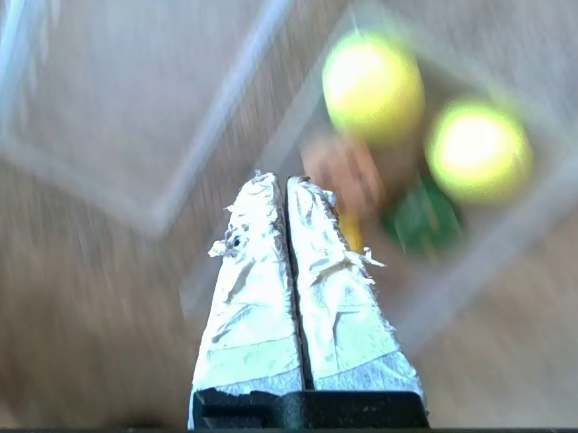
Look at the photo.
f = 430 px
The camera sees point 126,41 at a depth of 340 mm.
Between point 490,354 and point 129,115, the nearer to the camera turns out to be point 129,115.
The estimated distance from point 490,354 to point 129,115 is 431 mm.
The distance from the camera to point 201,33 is 336 mm.
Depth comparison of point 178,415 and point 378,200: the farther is point 178,415.
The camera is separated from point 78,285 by 452 mm.
